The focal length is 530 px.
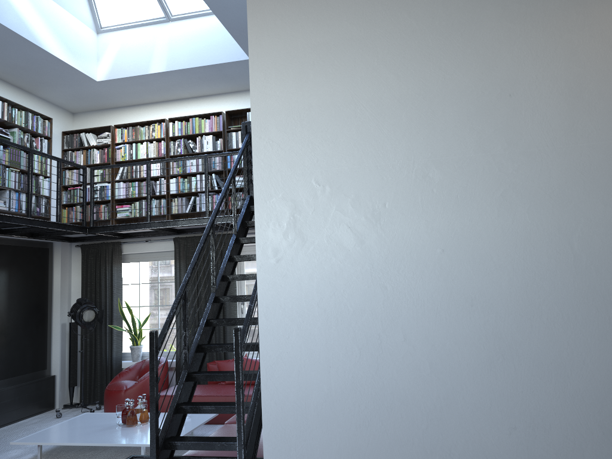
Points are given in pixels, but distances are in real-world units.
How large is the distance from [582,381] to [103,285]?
7.00 meters

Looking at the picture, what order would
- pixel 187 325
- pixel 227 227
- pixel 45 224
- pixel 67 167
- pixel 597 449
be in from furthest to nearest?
pixel 67 167 > pixel 227 227 > pixel 45 224 > pixel 187 325 > pixel 597 449

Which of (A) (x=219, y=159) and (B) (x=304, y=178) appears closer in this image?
(B) (x=304, y=178)

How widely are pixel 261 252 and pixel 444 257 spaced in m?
0.93

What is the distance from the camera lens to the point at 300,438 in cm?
261

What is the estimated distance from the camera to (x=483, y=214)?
2.56m

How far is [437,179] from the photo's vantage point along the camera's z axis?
2630 millimetres

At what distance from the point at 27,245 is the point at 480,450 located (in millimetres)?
6962

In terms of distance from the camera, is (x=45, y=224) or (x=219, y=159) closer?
(x=45, y=224)

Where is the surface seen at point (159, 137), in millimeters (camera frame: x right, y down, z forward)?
(-2174, -1049, 7880)

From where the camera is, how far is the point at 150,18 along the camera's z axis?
7.23 m

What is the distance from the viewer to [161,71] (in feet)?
23.4

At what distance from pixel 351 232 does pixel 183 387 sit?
1.85 metres

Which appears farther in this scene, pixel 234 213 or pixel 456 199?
pixel 234 213

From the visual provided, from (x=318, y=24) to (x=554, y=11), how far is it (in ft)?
3.89

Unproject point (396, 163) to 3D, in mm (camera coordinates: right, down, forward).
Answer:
(459, -227, 2684)

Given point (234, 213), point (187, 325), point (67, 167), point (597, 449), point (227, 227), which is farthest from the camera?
point (67, 167)

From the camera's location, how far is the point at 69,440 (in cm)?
507

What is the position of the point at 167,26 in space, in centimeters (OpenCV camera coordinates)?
(-188, -247, 720)

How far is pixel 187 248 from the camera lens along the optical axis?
7719 millimetres

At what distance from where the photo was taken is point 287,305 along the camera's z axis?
2.71 meters

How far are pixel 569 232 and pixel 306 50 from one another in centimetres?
162

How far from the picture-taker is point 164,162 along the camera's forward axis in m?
7.82
